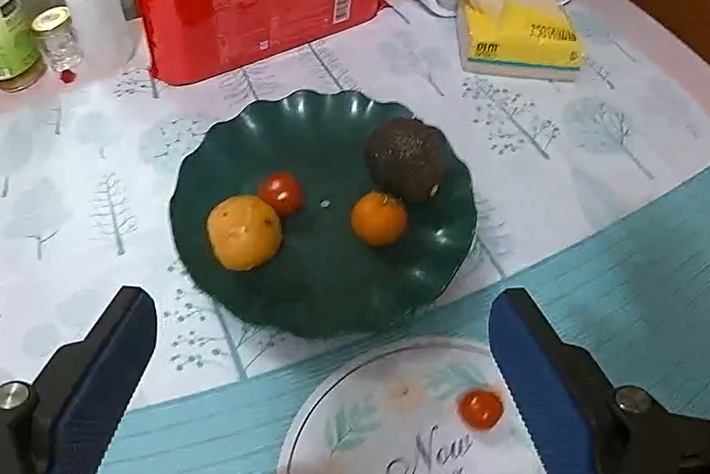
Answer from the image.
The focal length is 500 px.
Compute the depth of the green scalloped plate at column 321, row 304 in camera coordinates. Report lengths in m.
=> Close to 0.348 meters.
Between the cherry tomato at column 280, row 191 and the avocado at column 406, row 158, what's the distance (m)?
=> Just about 0.101 meters.
I need the width of the mandarin at column 379, row 218. Report lengths in m.
=> Just about 0.041 meters.
Find the depth of the yellow-orange fruit at column 245, row 232. Report lengths in m.
=> Close to 0.344 meters.
Tell me how far into the scene the mandarin at column 379, row 218 sits, measured from the camera. Report lengths in m.
=> Somewhere near 0.364 meters.
